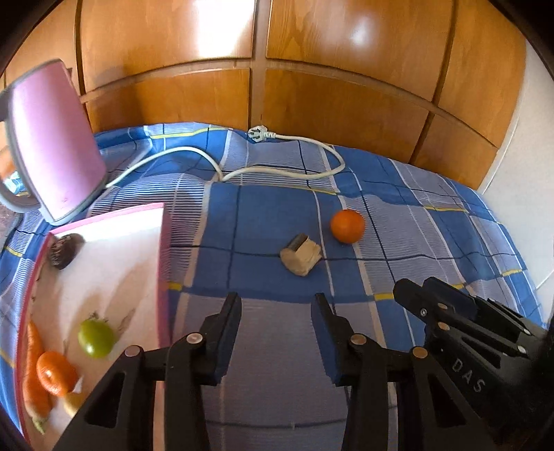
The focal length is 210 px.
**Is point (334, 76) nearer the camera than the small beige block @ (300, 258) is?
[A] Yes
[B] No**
B

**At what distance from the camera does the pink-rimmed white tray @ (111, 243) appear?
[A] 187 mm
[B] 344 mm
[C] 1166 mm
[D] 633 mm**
A

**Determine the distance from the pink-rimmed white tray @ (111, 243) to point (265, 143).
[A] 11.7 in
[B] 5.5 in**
A

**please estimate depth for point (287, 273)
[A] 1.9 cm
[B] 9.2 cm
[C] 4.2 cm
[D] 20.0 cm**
D

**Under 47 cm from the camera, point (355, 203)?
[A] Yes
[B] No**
A

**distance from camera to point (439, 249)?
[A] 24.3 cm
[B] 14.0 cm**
A

